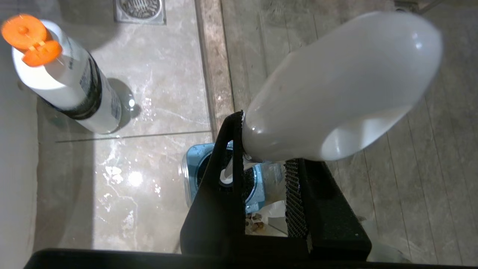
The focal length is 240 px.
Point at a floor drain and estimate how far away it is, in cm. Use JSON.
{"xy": [139, 10], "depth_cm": 49.6}
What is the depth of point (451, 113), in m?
0.672
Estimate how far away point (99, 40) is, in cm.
46.6
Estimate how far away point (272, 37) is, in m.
0.555
